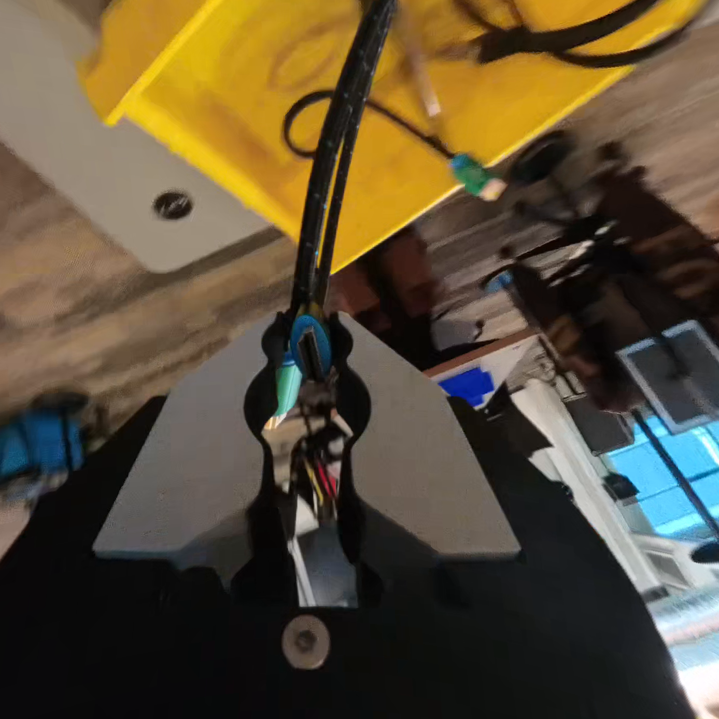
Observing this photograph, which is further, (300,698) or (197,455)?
(197,455)

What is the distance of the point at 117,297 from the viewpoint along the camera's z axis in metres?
1.436

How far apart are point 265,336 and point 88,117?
26.1 cm

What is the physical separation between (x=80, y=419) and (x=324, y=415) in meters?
1.682

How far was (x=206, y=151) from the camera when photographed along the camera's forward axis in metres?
0.261

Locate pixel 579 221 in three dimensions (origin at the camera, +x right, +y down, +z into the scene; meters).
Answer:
(0.965, -0.625, 2.009)

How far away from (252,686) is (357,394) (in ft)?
0.204

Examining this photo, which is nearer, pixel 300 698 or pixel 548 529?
pixel 300 698

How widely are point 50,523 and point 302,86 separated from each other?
13.17 inches

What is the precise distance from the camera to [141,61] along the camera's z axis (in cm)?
16.9

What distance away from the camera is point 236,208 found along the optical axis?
0.384 meters

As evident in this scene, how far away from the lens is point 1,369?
149.8cm

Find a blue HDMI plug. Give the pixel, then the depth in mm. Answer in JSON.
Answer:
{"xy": [310, 348], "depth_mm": 127}

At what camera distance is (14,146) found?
0.250 m

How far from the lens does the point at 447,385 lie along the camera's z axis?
62.62 inches

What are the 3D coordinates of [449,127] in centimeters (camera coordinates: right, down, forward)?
(6.6, -17.9, 32.9)

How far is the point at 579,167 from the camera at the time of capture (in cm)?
195.5

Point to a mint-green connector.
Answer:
(286, 391)
